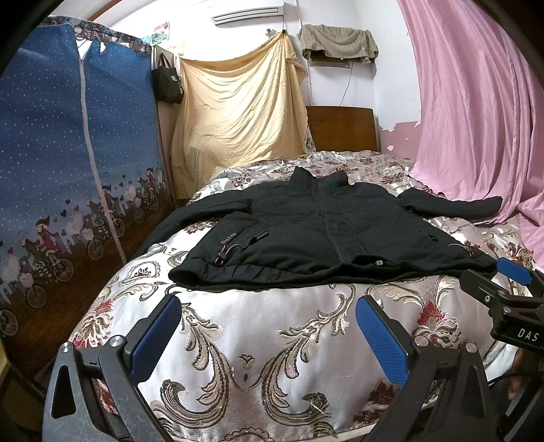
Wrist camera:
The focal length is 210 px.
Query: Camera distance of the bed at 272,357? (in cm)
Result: The camera is 15.8 centimetres from the bed at 272,357.
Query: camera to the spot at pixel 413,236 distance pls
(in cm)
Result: Around 31.8 centimetres.
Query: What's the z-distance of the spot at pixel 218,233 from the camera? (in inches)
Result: It's roughly 14.8 inches from the lens.
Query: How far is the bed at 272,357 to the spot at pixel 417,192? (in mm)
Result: It comes to 741 millimetres.
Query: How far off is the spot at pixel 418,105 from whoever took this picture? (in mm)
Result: About 1015 millimetres.
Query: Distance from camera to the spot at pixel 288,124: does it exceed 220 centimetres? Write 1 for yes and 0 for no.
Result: 0
